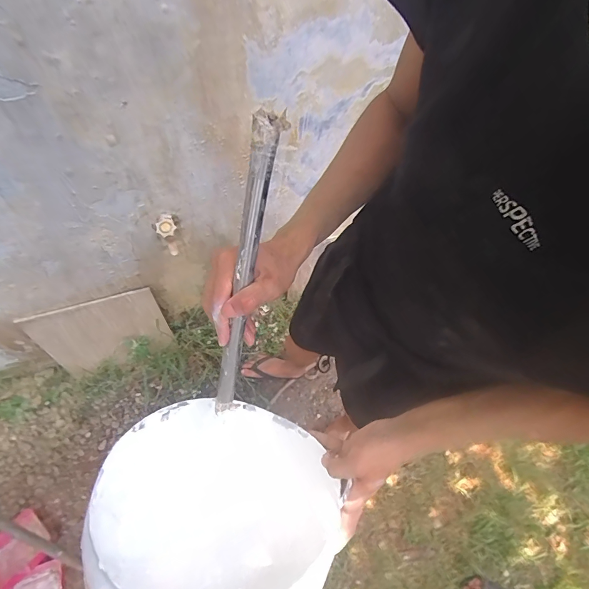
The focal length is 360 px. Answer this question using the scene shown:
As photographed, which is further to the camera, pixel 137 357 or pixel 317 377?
pixel 317 377

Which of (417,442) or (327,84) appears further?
(327,84)

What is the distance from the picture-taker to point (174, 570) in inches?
15.49

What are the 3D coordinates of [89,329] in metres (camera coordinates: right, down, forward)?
(-0.645, 0.111, 1.114)

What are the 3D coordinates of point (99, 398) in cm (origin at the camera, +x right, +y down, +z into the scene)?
(-68.5, 36.5, 124.5)

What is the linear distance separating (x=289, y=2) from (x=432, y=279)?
0.556m

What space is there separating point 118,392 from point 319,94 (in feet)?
3.717

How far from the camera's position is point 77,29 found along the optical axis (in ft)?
1.604

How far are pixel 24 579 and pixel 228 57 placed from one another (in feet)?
4.602

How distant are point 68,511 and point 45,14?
4.142 ft

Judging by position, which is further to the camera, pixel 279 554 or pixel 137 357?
pixel 137 357

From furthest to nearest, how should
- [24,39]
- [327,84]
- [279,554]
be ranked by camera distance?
[327,84]
[24,39]
[279,554]

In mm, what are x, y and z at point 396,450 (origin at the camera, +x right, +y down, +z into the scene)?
(108, 166, 378)

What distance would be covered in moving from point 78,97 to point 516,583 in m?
1.683

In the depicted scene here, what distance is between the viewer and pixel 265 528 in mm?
434

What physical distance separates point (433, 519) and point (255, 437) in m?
1.036

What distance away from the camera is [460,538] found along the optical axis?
3.748ft

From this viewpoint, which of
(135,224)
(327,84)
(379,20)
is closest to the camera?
(379,20)

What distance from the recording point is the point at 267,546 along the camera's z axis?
16.71 inches

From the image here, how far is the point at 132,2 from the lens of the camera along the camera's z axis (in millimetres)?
501

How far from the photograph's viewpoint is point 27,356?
1.138 meters

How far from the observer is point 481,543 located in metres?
1.131

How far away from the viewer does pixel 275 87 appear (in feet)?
2.320
